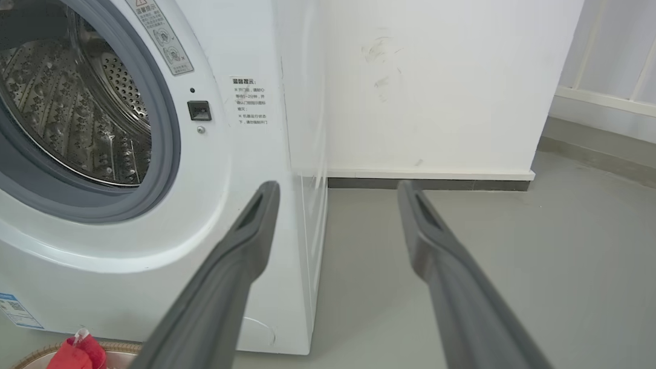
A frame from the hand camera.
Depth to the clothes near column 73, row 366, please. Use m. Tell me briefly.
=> Close to 0.414 meters.
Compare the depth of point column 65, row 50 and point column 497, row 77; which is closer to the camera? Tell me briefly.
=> Pretty sure it's point column 65, row 50.
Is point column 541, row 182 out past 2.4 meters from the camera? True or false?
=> false
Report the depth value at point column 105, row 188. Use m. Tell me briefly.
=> Estimated at 0.494 meters.
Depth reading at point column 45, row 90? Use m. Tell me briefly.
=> 0.593 meters from the camera.
